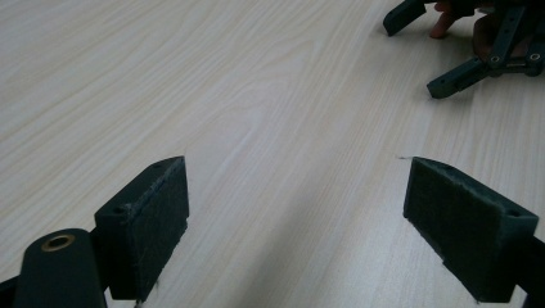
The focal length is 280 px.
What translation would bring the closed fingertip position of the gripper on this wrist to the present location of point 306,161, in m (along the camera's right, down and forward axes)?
(0.015, -0.002, 0.092)

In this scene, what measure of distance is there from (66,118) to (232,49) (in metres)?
0.150

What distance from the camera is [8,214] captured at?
17.0cm

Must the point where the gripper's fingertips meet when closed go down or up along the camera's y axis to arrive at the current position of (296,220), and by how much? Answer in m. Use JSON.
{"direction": "down", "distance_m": 0.035}

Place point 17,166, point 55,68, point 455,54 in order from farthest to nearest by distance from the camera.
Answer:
1. point 455,54
2. point 55,68
3. point 17,166

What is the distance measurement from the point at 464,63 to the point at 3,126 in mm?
357

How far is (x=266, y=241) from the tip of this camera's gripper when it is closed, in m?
0.076

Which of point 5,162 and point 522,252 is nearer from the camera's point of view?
point 522,252

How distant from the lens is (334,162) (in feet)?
0.677

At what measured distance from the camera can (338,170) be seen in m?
0.203

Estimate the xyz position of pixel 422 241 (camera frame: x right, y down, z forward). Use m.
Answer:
(0.096, 0.057, 0.179)

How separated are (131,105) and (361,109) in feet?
0.618

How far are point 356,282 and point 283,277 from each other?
0.043 m

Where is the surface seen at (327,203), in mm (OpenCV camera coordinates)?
(37, 33, 188)

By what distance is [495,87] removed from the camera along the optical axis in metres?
0.264

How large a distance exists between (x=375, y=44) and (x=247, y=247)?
0.242 m

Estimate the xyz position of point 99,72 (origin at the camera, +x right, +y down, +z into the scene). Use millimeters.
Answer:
(-149, -71, 239)

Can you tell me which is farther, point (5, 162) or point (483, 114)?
point (483, 114)

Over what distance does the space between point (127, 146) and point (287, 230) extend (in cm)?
12.8

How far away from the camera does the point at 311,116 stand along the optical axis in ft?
0.750

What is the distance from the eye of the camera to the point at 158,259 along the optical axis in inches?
3.00

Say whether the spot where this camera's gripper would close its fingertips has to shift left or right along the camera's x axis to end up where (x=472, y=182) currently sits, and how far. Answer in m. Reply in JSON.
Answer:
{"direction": "right", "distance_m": 0.045}

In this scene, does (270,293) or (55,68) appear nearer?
(270,293)

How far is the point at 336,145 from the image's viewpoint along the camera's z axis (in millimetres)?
214

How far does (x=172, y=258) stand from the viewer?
0.534ft

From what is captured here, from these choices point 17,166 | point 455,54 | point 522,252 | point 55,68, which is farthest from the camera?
point 455,54

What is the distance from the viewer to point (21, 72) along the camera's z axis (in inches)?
9.18
